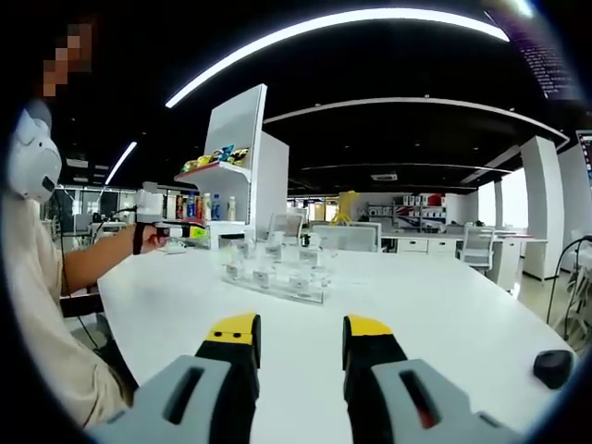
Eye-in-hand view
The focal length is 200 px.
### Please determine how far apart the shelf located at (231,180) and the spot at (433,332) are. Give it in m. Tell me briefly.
Straight line: 1.43 m.

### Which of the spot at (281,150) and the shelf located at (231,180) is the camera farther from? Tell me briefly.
Looks like the spot at (281,150).

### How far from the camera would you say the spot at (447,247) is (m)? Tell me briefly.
Roughly 1.92 m.

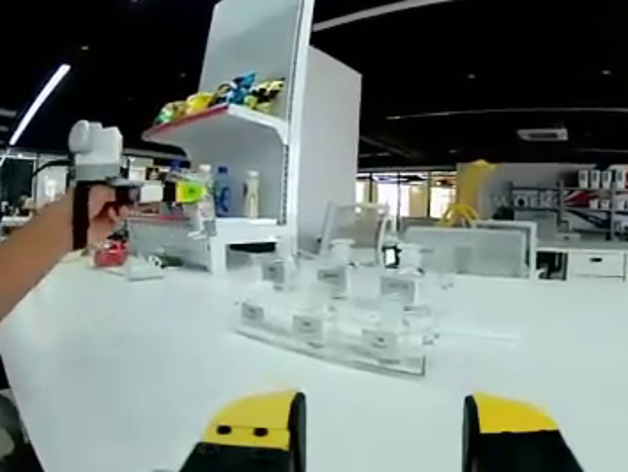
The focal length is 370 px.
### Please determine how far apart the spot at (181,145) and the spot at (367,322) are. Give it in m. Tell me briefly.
Straight line: 1.43 m.

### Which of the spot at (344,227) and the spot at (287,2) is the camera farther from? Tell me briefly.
Looks like the spot at (344,227).

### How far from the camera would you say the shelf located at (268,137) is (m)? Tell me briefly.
Roughly 1.38 m.

